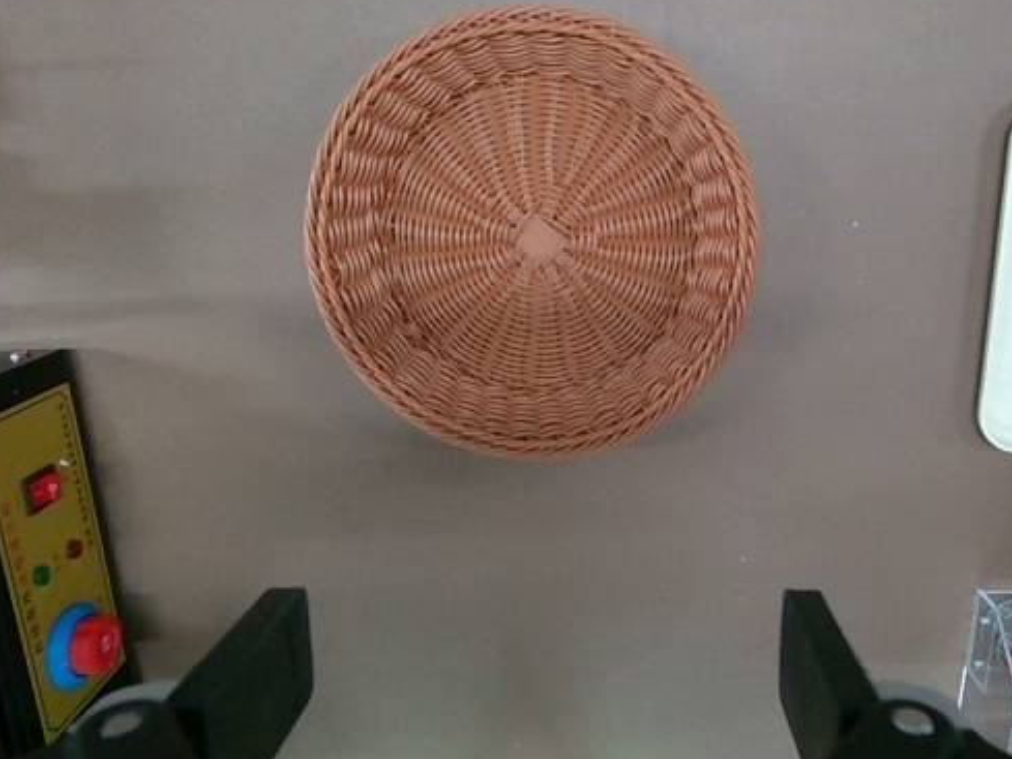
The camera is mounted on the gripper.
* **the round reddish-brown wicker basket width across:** 0.29m
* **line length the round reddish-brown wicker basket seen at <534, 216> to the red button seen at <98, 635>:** 0.43m
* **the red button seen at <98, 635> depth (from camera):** 0.57m
